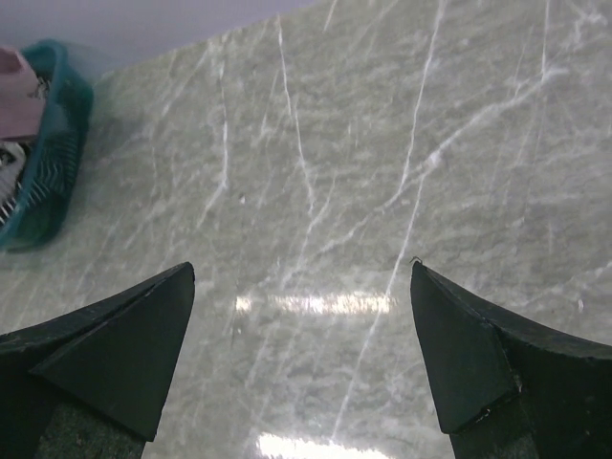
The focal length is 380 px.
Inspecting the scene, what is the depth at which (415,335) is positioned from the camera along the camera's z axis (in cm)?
35.1

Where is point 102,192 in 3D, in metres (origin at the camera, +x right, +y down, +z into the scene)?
(-0.330, -0.054, 0.584)

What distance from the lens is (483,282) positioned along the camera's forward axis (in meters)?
0.341

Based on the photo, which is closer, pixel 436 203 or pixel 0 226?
pixel 436 203

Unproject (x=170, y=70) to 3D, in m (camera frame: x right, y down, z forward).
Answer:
(-0.232, -0.256, 0.607)

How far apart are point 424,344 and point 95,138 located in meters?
0.676

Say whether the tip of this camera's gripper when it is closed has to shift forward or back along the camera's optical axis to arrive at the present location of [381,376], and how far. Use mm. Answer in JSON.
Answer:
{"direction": "forward", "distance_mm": 203}

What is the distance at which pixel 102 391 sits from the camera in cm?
8.7

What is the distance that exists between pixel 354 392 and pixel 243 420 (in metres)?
0.126

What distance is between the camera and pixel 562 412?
5.9 centimetres

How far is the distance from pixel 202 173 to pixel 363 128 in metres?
0.228

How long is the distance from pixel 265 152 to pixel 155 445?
36.8 cm

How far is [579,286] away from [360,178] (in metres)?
0.227

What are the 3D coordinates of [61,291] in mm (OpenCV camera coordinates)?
(-377, 95, 556)

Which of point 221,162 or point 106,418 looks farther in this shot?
point 221,162

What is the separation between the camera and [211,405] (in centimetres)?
41.0

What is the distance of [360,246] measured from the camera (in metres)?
0.397

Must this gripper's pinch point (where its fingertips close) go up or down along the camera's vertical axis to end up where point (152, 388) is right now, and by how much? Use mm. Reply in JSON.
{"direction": "down", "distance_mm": 30}

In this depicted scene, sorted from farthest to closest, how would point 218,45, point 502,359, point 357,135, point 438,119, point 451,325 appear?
1. point 218,45
2. point 357,135
3. point 438,119
4. point 451,325
5. point 502,359

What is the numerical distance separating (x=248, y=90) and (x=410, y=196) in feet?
0.932

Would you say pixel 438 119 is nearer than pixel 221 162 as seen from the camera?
Yes

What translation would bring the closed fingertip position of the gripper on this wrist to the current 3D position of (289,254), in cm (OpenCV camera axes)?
(-2.2, 1.2, 27.7)

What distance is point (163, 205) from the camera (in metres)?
0.525

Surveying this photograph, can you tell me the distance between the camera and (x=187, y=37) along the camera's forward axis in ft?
1.979

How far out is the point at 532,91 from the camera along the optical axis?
37.4 centimetres

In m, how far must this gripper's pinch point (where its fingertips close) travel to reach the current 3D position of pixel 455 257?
0.251

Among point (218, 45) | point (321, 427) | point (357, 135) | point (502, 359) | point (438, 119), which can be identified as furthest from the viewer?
point (218, 45)
